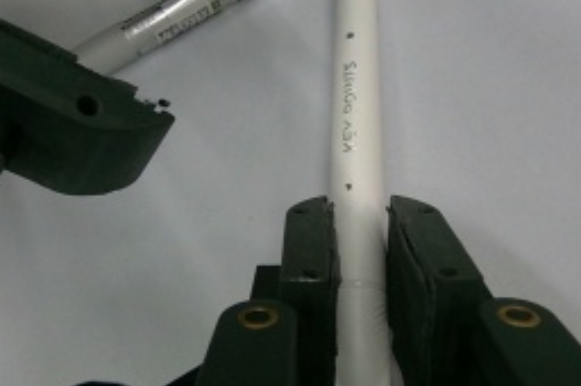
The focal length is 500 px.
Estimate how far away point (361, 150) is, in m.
0.108
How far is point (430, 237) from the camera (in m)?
0.079
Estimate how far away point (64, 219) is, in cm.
13.3
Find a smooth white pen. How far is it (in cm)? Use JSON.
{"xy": [361, 348], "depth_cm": 8.4}
